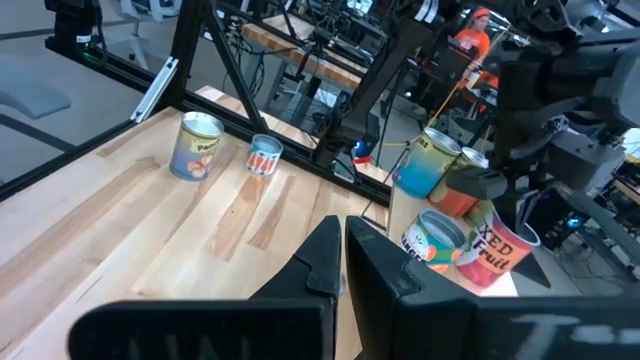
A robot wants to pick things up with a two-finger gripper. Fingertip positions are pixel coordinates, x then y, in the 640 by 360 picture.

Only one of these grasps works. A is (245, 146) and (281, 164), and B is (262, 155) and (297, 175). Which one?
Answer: A

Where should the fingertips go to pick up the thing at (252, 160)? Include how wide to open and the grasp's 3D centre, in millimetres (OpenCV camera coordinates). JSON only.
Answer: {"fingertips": [[243, 148], [281, 163]], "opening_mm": 82, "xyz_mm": [-112, -50, 671]}

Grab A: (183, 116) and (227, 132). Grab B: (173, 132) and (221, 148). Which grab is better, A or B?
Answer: B

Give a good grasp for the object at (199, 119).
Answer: [[171, 130], [224, 145]]

